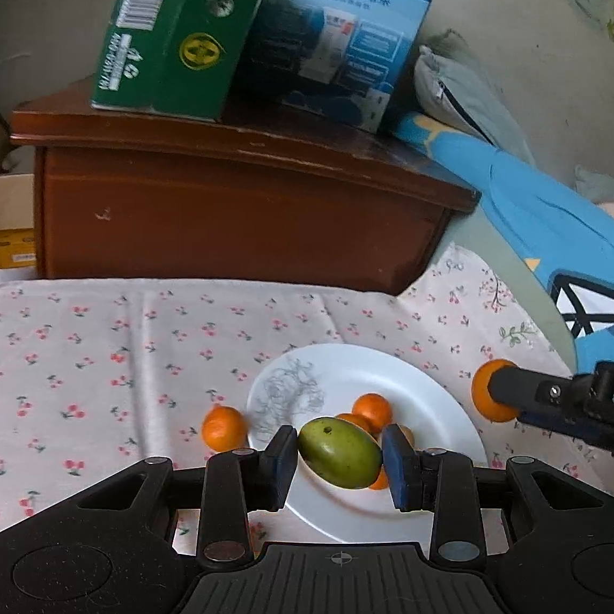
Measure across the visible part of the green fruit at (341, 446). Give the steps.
True size: about 2.3 cm
Edges: (325, 480), (353, 424)
Size in pixels = sqrt((353 - 325)^2 + (480 - 424)^2) = 63 px
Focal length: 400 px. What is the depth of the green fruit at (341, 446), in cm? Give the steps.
Depth = focal length * true size / size in pixels = 400 * 2.3 / 63 = 14.6 cm
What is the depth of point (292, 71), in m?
0.478
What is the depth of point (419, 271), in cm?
49.8
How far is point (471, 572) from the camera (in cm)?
5.5
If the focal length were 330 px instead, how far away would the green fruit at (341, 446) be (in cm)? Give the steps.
Depth = focal length * true size / size in pixels = 330 * 2.3 / 63 = 12.0 cm
